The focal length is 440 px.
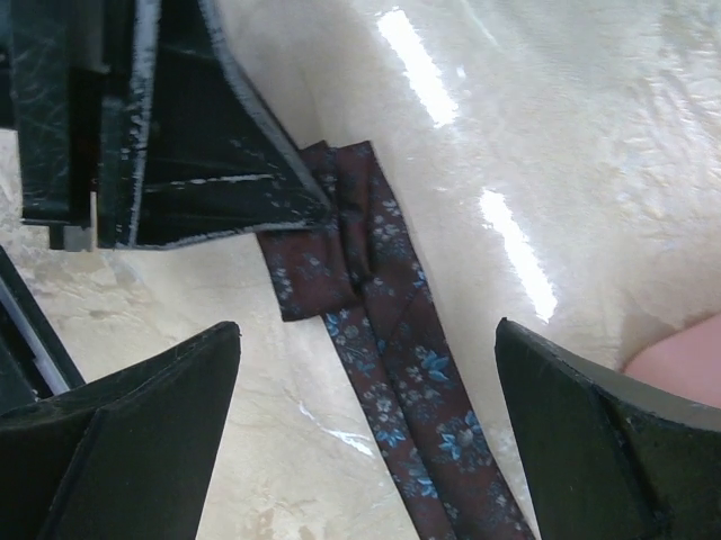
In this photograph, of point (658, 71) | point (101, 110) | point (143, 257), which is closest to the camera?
point (101, 110)

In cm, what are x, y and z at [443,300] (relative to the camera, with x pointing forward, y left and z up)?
(21.1, -3.5, -1.1)

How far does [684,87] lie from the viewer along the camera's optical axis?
0.18 meters

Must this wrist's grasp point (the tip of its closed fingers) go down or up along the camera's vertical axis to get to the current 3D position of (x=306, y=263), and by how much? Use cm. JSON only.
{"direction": "up", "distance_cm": 2.4}

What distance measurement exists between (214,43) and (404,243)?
112 millimetres

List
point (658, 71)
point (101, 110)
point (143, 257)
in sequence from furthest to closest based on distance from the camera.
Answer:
1. point (143, 257)
2. point (658, 71)
3. point (101, 110)

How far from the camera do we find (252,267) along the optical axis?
22.2 cm

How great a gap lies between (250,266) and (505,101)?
0.14 m

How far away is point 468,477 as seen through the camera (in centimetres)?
21.0

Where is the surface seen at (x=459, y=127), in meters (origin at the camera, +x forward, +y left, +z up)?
(0.200, -0.040, 0.067)

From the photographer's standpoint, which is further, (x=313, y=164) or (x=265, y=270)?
(x=265, y=270)

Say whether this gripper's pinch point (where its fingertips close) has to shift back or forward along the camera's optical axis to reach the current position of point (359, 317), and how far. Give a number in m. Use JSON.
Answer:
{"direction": "forward", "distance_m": 0.061}

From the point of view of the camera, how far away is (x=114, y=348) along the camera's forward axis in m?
0.24

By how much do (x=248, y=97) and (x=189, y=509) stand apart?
0.379 ft

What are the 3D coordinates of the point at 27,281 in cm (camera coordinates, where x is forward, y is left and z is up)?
(24.0, 18.7, -0.3)

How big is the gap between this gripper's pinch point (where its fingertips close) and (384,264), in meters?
0.06

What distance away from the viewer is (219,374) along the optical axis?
0.13 meters

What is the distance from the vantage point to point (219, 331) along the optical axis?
13.3cm

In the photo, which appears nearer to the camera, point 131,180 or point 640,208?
point 131,180

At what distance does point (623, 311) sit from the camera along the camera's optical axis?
0.660 feet

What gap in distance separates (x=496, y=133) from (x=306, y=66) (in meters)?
0.09

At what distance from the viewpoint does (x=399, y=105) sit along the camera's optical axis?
0.661 feet

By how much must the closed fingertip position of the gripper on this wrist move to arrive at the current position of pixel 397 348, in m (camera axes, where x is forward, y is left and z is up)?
(0.059, -0.014, -0.016)

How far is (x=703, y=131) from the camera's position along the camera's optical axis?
187mm

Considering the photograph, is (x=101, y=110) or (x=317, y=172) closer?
(x=101, y=110)

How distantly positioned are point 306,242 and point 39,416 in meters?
0.14

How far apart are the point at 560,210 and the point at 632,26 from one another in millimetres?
81
